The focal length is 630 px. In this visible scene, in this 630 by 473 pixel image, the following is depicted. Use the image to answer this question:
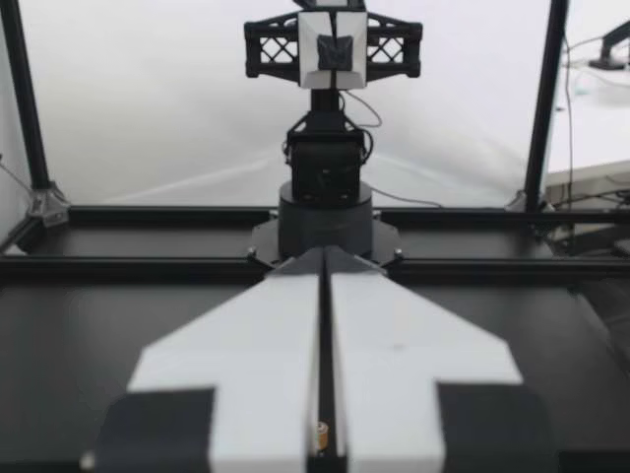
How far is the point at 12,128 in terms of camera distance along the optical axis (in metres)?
0.888

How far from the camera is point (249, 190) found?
3.251 ft

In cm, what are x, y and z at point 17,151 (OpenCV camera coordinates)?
(-45.7, -11.8, 90.4)

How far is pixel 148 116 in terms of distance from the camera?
93.7cm

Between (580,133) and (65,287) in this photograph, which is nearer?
(65,287)

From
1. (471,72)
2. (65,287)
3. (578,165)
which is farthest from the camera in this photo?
(578,165)

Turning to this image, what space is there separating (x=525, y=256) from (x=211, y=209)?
45.1cm

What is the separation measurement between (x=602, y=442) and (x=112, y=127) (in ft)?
2.526

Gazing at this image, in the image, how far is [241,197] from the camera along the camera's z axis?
3.265 ft

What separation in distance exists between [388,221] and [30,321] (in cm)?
49.0

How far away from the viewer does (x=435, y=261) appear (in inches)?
31.12

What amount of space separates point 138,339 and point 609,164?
2.743ft

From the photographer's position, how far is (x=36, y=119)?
2.988 ft

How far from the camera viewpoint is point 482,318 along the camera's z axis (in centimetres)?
70.5

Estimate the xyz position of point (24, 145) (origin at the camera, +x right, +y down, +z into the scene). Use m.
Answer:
(-0.455, -0.129, 0.918)

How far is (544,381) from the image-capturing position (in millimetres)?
611

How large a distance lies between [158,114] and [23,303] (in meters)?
0.343

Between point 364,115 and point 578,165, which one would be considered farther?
point 578,165

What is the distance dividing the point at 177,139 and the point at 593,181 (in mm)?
691

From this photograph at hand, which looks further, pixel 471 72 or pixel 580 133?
pixel 580 133

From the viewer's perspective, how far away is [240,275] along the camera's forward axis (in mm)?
788

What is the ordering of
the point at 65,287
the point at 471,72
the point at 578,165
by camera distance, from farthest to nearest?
the point at 578,165, the point at 471,72, the point at 65,287

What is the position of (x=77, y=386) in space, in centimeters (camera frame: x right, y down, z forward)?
(-24.9, 14.9, 60.7)
